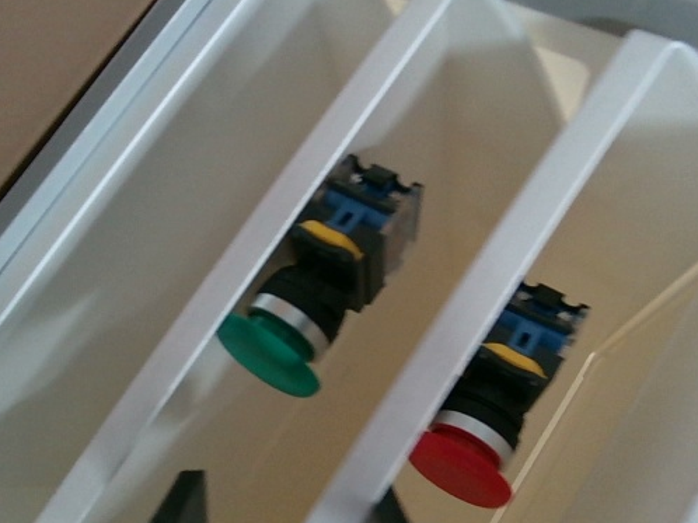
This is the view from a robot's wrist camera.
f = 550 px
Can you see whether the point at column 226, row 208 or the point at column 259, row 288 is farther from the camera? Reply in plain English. My answer is the point at column 226, row 208.
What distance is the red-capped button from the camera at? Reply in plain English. Roughly 17.2 centimeters.
